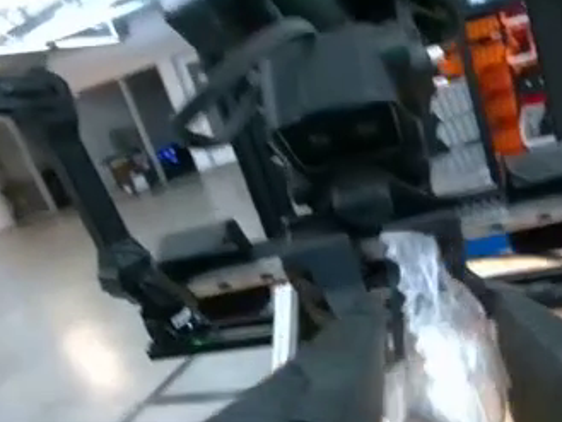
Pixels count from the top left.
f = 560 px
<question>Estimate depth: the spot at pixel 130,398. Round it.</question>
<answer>Approximately 273 centimetres</answer>
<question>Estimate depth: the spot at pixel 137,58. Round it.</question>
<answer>Approximately 542 centimetres</answer>
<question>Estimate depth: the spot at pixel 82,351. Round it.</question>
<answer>Approximately 360 centimetres</answer>
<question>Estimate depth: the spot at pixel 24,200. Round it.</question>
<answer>Approximately 579 centimetres</answer>
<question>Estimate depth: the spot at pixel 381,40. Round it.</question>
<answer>Approximately 20 centimetres</answer>
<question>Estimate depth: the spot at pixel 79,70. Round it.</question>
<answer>Approximately 539 centimetres</answer>
